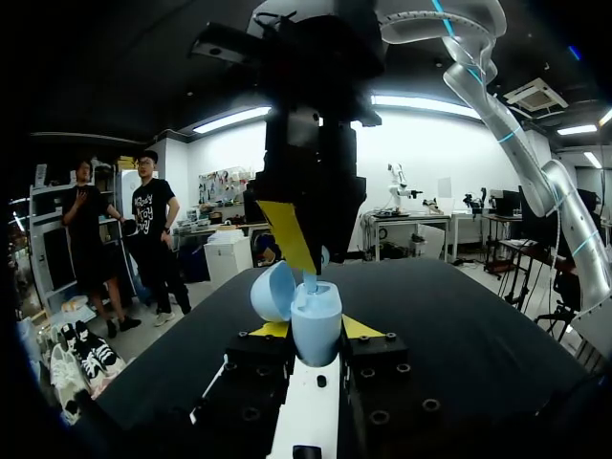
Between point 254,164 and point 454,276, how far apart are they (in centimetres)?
320.9

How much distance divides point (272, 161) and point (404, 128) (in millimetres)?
3387

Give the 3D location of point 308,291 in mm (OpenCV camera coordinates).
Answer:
(-6, 26, 101)

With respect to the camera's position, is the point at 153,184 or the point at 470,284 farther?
the point at 153,184

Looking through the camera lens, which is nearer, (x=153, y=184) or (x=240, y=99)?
(x=153, y=184)

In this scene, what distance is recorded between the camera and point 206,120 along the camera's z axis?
2.52m

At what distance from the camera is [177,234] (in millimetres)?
2713

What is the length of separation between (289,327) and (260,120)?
142.72 inches

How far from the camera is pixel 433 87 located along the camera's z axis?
2019 millimetres

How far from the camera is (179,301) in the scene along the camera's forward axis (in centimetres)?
151.2

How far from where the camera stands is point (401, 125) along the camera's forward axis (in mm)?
2645

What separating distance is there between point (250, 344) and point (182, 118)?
4074 mm

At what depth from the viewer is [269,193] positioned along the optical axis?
82 millimetres

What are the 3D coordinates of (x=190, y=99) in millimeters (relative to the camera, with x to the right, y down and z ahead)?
(-2265, -2474, 2337)

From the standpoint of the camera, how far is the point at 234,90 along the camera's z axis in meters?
2.36

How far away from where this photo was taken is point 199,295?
7.056ft

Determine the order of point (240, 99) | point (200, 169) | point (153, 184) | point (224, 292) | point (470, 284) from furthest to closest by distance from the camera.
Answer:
1. point (200, 169)
2. point (240, 99)
3. point (153, 184)
4. point (224, 292)
5. point (470, 284)

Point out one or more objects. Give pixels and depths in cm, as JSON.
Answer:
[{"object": "earbud case", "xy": [316, 320], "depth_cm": 8.6}]
